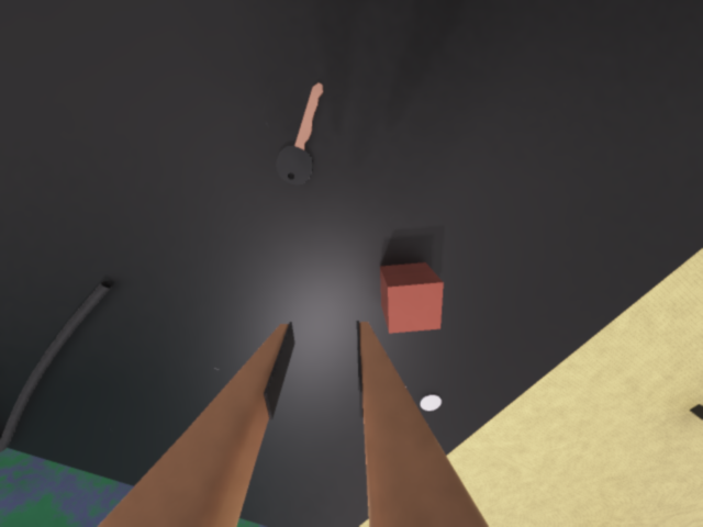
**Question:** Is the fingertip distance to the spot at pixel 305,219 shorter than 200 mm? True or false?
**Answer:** true

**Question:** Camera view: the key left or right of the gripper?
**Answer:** left

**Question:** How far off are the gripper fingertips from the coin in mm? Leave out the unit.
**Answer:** 185

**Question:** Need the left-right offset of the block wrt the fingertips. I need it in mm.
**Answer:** 45 right

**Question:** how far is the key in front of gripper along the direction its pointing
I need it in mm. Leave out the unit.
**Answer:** 85

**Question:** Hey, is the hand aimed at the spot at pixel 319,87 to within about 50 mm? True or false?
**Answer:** false

